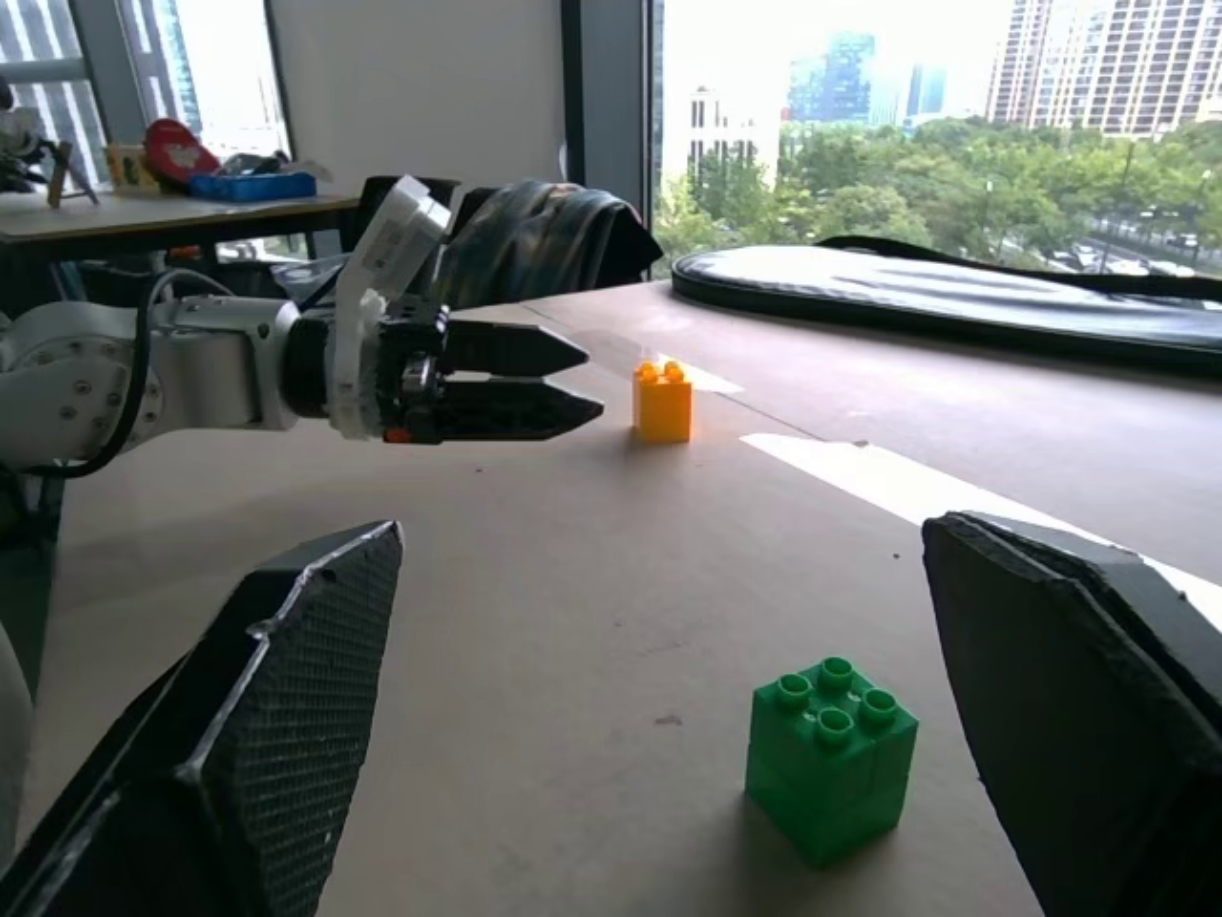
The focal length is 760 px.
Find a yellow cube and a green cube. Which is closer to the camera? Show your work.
Yellow cube: at (663, 402), depth ≈ 44.2 cm
Green cube: at (829, 757), depth ≈ 18.4 cm
Depths: 18.4 < 44.2
Closer: green cube
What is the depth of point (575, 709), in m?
0.255
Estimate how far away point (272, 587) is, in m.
0.075
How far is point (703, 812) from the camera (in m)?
0.218
